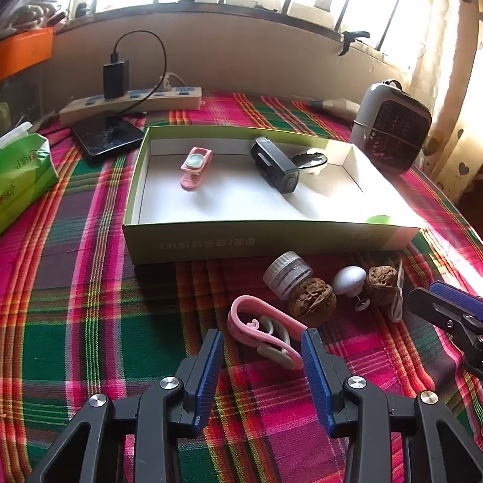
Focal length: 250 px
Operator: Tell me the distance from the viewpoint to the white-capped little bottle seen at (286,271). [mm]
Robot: 143 mm
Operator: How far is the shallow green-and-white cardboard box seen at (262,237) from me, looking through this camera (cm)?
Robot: 15.6 cm
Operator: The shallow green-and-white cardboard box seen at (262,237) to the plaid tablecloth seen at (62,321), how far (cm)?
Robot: 14.1 cm
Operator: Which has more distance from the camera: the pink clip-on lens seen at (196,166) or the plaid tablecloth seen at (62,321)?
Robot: the pink clip-on lens
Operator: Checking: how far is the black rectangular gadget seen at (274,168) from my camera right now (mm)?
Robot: 213 mm
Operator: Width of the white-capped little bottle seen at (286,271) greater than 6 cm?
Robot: no
